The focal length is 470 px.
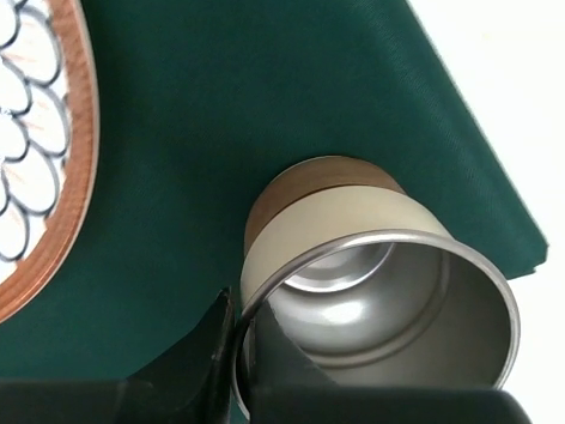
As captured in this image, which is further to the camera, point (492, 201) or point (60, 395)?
point (492, 201)

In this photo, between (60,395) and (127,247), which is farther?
(127,247)

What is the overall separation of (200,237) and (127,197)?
0.033 metres

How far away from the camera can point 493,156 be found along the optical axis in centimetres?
18.8

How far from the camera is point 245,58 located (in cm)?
16.6

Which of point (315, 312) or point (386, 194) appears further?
point (315, 312)

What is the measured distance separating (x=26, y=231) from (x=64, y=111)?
0.048m

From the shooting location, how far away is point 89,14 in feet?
0.509

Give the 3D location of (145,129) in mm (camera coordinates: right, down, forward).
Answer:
(-50, -30, 172)

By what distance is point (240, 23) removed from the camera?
161 millimetres

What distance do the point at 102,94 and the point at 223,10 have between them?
2.01 inches

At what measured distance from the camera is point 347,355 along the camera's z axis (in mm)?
170

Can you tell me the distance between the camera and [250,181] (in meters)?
0.185

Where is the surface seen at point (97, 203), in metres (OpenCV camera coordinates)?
(-0.073, -0.003, 0.182)

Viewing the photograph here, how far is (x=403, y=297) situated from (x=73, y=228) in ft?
0.394

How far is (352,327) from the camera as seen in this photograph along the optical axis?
6.93 inches

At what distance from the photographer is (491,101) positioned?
0.186 m
